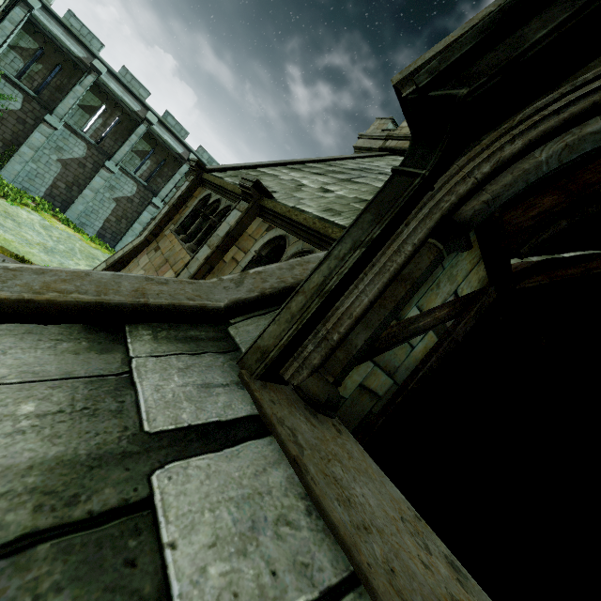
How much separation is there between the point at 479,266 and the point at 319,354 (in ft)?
6.96

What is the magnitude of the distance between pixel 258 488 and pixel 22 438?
3.42ft

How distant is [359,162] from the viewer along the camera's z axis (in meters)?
12.4

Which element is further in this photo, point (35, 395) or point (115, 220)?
point (115, 220)

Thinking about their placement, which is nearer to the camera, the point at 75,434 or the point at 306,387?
the point at 75,434

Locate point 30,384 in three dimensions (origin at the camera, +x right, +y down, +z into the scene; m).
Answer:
(-1.39, 0.43, 1.55)

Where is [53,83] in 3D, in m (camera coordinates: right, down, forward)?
(-15.38, -13.51, 18.67)

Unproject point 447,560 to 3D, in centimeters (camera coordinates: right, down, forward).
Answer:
(72, 128, 148)

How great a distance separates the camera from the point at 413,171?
6.92 ft

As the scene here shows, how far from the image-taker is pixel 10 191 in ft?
57.0

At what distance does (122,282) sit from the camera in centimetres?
244

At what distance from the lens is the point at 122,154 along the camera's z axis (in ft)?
71.1

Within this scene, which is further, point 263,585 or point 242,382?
point 242,382

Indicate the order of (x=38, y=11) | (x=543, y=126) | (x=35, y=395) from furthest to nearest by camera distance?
(x=38, y=11) > (x=543, y=126) > (x=35, y=395)

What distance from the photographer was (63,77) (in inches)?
740

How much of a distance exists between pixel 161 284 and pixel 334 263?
155 cm

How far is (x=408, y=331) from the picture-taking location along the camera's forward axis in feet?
9.71

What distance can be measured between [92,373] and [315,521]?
1.46 metres

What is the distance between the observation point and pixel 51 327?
201cm

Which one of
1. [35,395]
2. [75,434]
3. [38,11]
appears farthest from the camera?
[38,11]

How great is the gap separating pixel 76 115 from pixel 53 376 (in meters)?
25.9

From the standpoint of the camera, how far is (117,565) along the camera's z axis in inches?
39.4

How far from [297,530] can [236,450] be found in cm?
47
